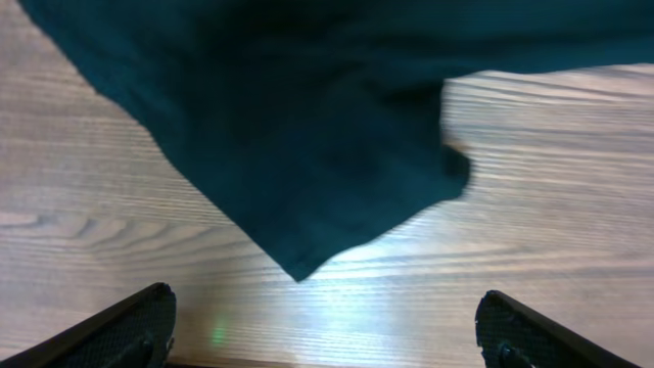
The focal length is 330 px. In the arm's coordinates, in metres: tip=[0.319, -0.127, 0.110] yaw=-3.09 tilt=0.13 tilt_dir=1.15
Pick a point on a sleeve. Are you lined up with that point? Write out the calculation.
Sleeve: pixel (306, 143)
Where the gripper would land: (339, 133)
Gap right in the picture ~ -0.019 m
Gap up in the picture ~ -0.007 m
Picture right, in the arm's axes = (cos(yaw), sin(yaw)) = (cos(-3.09), sin(-3.09)) = (-0.999, -0.052)
Picture up, in the arm's axes = (-sin(yaw), cos(yaw)) = (0.052, -0.999)
Move = gap right * picture right + gap up * picture up = -0.019 * (-0.999, -0.052) + (-0.007) * (0.052, -0.999) = (0.019, 0.008) m
Target = tip + move = (0.319, -0.127) + (0.019, 0.008) = (0.338, -0.119) m
Distance to move = sqrt(0.019**2 + 0.008**2) = 0.021 m
Lined up (within 0.02 m)? 0.021 >= 0.02, so no
